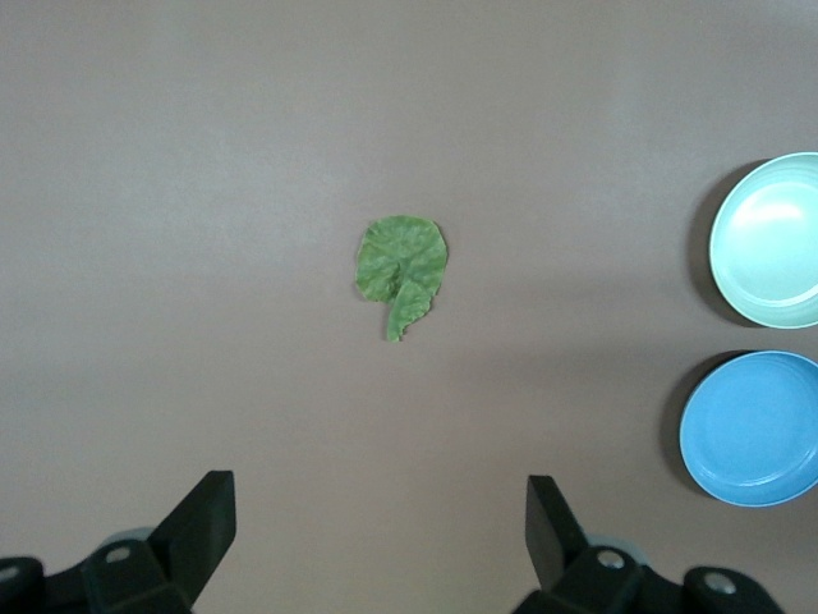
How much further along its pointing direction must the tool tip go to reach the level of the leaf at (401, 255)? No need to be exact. 0.43 metres
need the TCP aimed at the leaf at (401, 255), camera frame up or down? up
